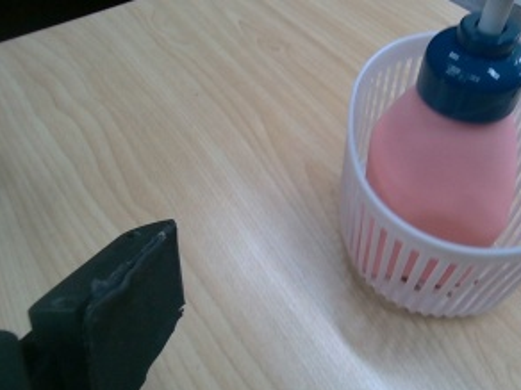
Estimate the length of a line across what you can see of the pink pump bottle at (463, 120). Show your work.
True size ≈ 4.9 cm
Endpoints: (388, 110), (514, 127)
Apparent size = √((514 − 388)² + (127 − 110)²) = 127 px
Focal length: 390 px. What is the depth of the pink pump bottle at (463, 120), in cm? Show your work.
Depth = focal length × true size / apparent size = 390 × 4.9 / 127 = 15.0 cm
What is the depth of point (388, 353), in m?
0.205
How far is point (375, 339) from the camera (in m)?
0.209
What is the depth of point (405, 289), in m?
0.190
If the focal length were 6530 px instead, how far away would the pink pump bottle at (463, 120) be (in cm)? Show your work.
Depth = focal length × true size / apparent size = 6530 × 4.9 / 127 = 251.9 cm
